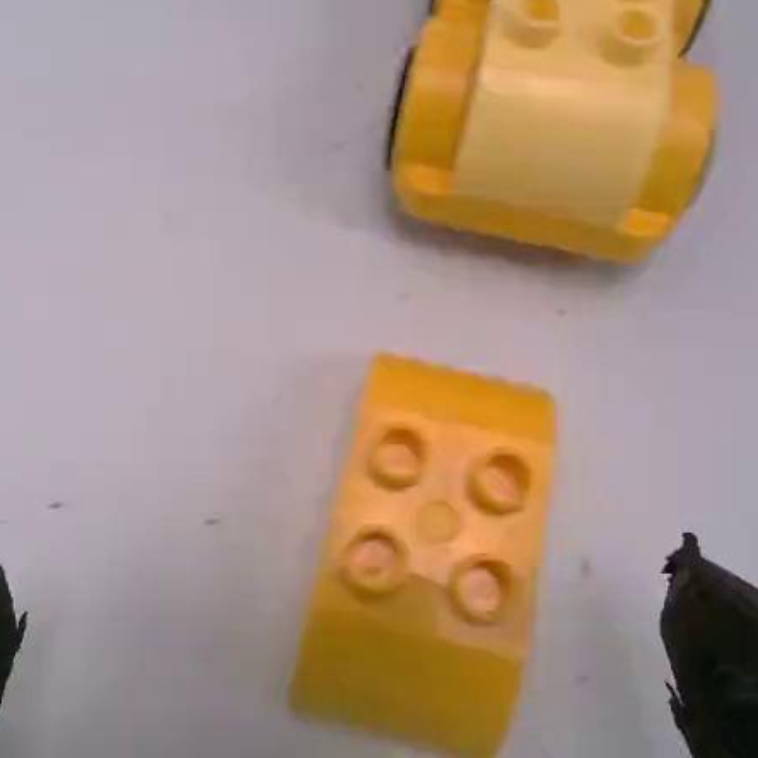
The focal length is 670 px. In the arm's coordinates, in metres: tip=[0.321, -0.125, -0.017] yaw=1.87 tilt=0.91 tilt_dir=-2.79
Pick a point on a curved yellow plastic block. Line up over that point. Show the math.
Curved yellow plastic block: pixel (437, 581)
Going straight down, the gripper lands at: (340, 596)
Offset right in the image ≈ 0.014 m
Offset up in the image ≈ 0.002 m
Image right, in the arm's axes = (cos(yaw), sin(yaw)) = (cos(1.87), sin(1.87)) = (-0.295, 0.956)
Image up, in the arm's axes = (-sin(yaw), cos(yaw)) = (-0.956, -0.295)
Move = offset right × image right + offset up × image up = 0.014 × (-0.295, 0.956) + 0.002 × (-0.956, -0.295) = (-0.006, 0.013) m
Goal = tip + move = (0.321, -0.125) + (-0.006, 0.013) = (0.315, -0.112) m
Distance to move = √((-0.006)² + 0.013²) = 0.014 m
Already lined up (within 0.02 m)? 0.014 < 0.02, so yes
